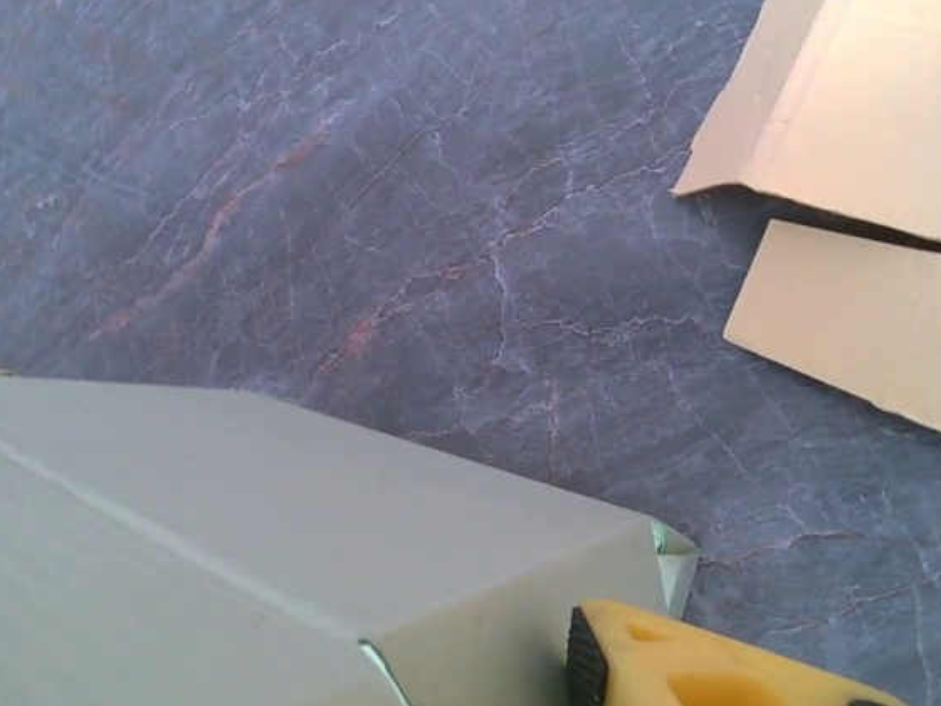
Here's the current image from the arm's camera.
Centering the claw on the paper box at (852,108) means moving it 9.2 centimetres to the right and 6.3 centimetres up.
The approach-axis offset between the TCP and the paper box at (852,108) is 9.7 centimetres.
